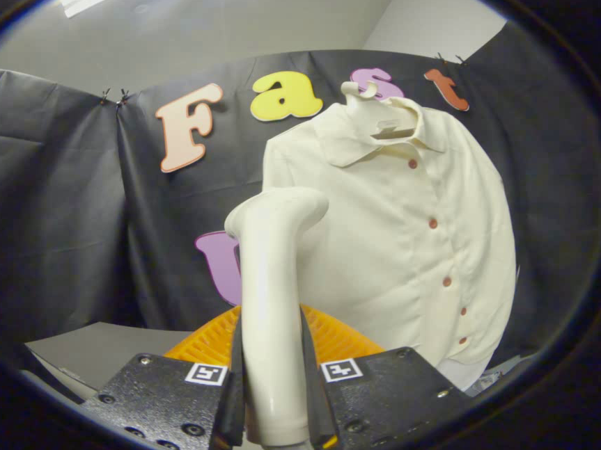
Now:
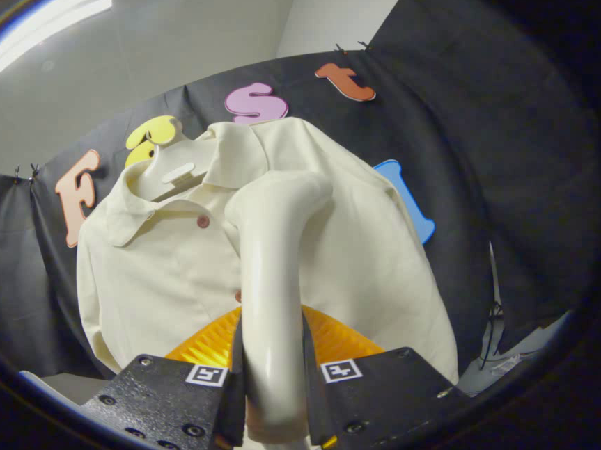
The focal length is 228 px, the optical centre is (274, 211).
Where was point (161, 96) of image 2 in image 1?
[283, 55]
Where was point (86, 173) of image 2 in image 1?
[203, 103]
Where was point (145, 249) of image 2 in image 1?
[367, 172]
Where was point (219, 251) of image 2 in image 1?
[421, 187]
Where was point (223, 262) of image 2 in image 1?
[423, 195]
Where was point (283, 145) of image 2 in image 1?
[447, 131]
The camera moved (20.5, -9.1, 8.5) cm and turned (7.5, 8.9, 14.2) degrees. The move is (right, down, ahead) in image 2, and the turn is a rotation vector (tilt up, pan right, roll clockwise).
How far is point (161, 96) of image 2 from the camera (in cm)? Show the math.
Match in image 1: (283, 55)
Lens distortion: too large to triangulate
Estimated depth ≈ 71.2 cm
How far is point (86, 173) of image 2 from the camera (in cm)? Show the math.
Match in image 1: (203, 103)
Lens distortion: too large to triangulate
Estimated depth ≈ 56.5 cm
